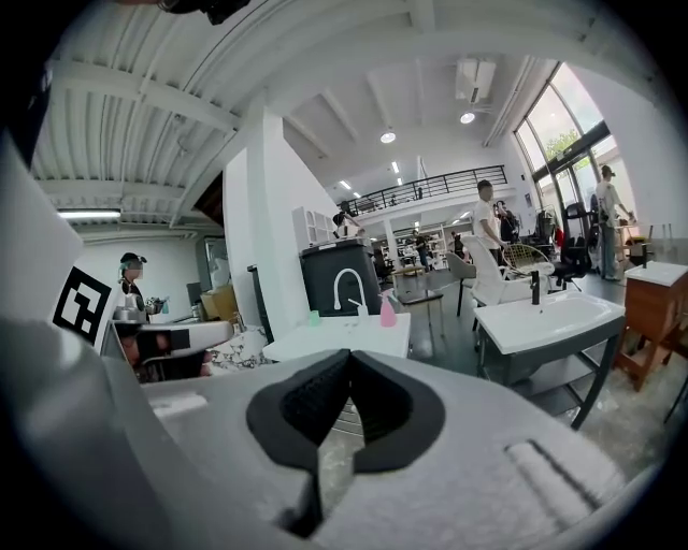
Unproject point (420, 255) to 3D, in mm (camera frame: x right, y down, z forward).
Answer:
(2392, -526, 4927)

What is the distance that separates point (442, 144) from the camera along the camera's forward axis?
4.52 meters

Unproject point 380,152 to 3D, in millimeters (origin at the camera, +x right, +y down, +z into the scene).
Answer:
(1274, -4523, 5267)

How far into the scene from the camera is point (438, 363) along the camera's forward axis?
3.444 feet

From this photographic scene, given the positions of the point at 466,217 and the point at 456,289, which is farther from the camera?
the point at 466,217

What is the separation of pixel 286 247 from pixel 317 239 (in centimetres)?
166.3

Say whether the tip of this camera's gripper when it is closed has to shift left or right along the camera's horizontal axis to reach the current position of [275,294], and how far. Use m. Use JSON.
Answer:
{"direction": "left", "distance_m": 0.469}

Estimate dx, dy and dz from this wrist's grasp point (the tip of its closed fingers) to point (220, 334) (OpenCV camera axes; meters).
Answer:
(-0.131, 0.017, 0.040)

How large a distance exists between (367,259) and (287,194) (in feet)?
2.65

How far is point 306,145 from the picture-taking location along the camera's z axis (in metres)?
5.12

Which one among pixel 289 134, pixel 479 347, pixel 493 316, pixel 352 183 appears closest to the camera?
pixel 493 316

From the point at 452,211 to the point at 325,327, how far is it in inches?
254.22

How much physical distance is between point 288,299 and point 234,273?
1045 millimetres

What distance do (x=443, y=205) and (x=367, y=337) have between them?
6.16 meters

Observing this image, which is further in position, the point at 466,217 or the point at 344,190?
the point at 344,190

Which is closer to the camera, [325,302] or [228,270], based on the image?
[325,302]

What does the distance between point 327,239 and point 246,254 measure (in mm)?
1575

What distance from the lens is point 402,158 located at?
5195 mm

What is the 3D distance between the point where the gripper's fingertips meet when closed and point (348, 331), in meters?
0.84

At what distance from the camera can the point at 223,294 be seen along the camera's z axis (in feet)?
5.23

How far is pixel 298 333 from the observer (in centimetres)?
97.6

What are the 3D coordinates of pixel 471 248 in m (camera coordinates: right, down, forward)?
(0.962, -0.176, 1.064)

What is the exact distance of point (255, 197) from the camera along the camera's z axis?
3.327ft

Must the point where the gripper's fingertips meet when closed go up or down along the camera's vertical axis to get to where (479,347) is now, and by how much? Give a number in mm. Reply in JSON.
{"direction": "down", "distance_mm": 381}

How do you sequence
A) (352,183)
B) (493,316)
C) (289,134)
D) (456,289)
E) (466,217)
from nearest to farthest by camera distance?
1. (493,316)
2. (456,289)
3. (289,134)
4. (466,217)
5. (352,183)

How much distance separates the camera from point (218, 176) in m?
1.71

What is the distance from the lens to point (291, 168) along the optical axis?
257.6 cm
